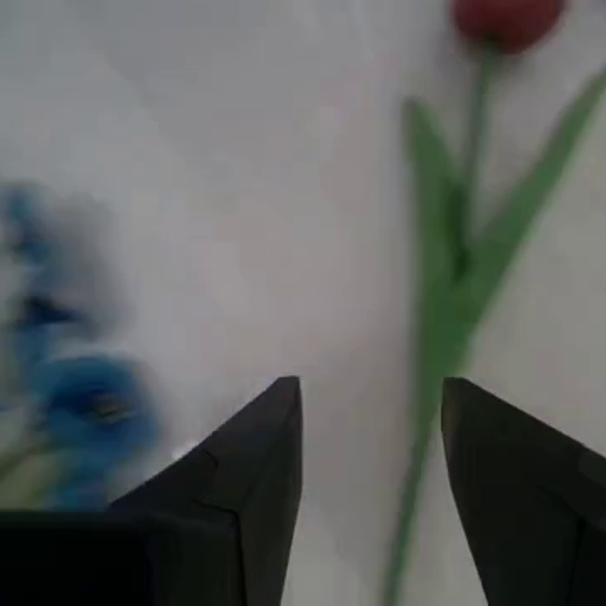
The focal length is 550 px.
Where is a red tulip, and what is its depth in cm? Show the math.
Position in the image: (509, 26)
Endpoints: (457, 26), (551, 26)
Size in the image = 551 − 457 = 94 px
True size ≈ 2.9 cm
Distance = focal length × true size / size in the image = 550 × 2.9 / 94 = 17.0 cm
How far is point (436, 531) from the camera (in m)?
0.158
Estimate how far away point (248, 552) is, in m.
0.060
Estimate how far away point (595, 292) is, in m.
0.164
